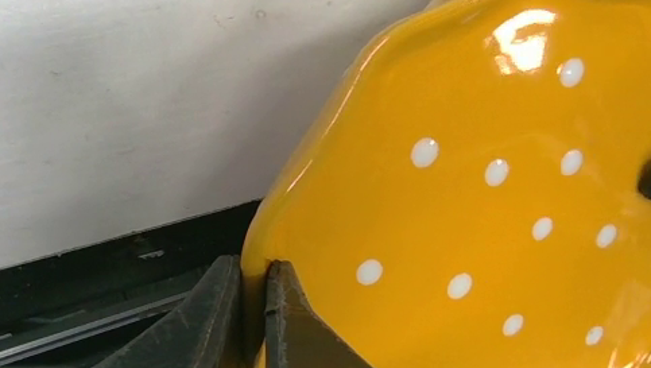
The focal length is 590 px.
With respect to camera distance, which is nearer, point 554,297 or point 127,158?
point 127,158

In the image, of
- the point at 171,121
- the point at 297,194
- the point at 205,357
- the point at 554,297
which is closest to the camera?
the point at 205,357

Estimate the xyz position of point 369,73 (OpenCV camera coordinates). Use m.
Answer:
(0.009, -0.024, 0.130)

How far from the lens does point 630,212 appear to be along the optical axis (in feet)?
0.656

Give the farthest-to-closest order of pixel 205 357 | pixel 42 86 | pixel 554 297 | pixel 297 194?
pixel 554 297, pixel 42 86, pixel 297 194, pixel 205 357

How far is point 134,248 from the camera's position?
0.180 metres

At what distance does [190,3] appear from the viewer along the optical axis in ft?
0.542

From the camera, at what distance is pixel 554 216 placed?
0.608ft

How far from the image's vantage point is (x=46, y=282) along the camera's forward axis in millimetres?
169

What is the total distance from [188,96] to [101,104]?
25 mm

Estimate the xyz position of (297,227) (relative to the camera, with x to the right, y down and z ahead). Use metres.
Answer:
(-0.007, 0.010, 0.139)

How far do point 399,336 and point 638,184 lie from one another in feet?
0.311

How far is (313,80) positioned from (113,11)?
2.59 inches

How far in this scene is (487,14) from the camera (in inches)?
5.73

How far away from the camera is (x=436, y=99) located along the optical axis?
0.150 metres

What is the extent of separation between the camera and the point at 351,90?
12.6 cm

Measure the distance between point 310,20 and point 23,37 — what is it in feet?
0.276

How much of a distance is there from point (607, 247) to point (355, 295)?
0.095m

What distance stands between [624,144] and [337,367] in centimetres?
14.6

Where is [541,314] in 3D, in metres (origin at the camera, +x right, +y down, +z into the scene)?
(0.071, 0.043, 0.197)

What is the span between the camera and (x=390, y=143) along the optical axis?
14.8cm

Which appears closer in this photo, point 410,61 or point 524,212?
point 410,61
